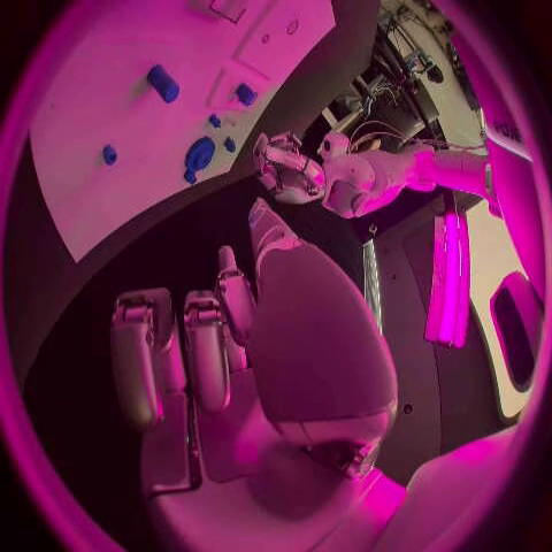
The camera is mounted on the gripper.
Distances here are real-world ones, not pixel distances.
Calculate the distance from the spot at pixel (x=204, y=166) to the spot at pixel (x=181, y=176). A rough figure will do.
Estimated: 0.05 m.
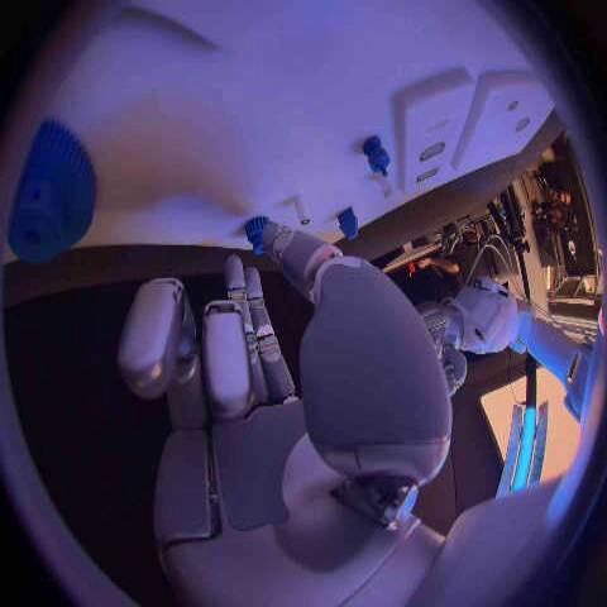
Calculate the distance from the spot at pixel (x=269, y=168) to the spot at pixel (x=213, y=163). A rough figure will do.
Estimated: 0.03 m.
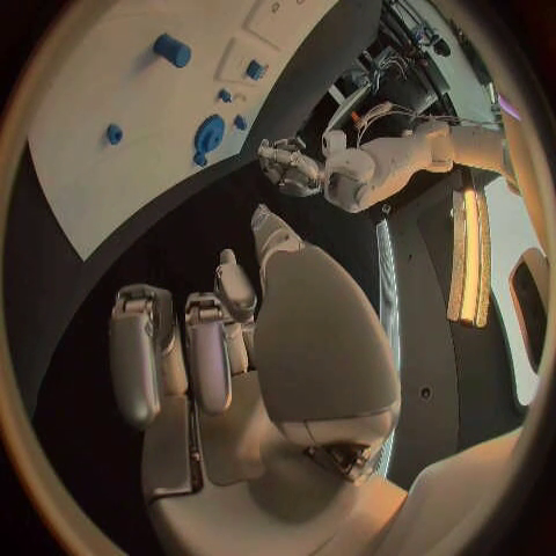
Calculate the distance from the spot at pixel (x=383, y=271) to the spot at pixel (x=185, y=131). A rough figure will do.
Estimated: 2.32 m.
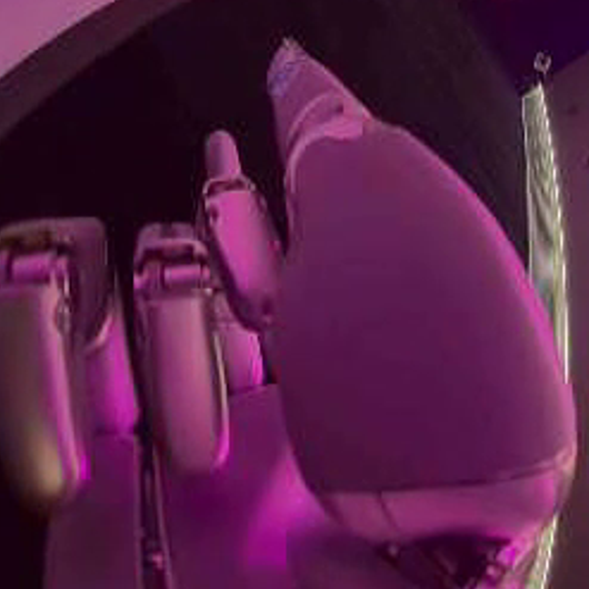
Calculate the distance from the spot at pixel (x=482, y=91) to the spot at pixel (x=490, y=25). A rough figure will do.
Estimated: 0.82 m.
